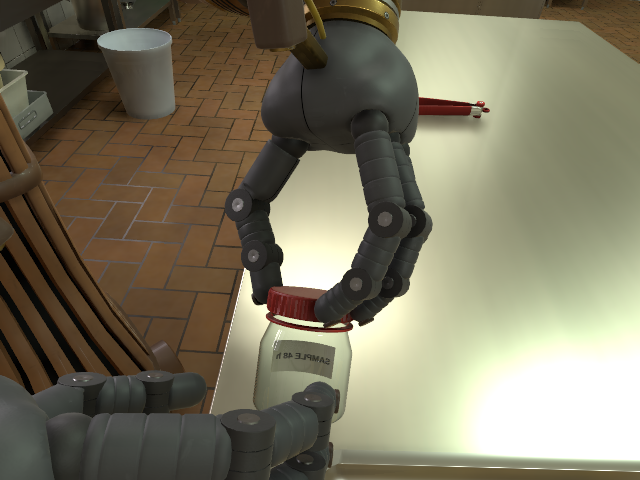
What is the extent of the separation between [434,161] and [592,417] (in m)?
0.436

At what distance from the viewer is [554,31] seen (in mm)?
1305

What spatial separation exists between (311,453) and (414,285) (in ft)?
1.156

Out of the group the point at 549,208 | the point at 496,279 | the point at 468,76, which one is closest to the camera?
the point at 496,279

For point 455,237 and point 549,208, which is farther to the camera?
point 549,208

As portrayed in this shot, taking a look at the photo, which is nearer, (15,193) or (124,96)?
(15,193)

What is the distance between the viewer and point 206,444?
0.399 feet

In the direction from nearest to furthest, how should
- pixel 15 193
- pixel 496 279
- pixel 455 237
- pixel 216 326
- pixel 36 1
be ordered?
pixel 496 279 → pixel 455 237 → pixel 15 193 → pixel 216 326 → pixel 36 1

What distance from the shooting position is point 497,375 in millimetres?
415

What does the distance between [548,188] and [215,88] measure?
101.43 inches

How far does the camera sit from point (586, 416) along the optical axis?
0.388 meters

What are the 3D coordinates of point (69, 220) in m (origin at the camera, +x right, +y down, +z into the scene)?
(-1.050, -0.082, 1.777)

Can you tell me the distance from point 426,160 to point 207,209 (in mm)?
1349

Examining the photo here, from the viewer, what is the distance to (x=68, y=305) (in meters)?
0.876

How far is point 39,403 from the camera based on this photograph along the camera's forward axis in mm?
172

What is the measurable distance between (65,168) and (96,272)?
78.7 centimetres

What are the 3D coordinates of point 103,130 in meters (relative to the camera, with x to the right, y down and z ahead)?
(-1.196, -0.605, 2.344)

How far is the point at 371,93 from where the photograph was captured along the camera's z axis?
207mm

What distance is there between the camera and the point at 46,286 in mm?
835

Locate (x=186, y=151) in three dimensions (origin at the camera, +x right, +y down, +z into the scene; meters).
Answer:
(-0.700, -0.464, 2.223)

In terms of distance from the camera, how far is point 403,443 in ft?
1.188

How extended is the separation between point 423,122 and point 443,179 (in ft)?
0.630

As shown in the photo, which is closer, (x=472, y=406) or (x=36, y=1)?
(x=472, y=406)
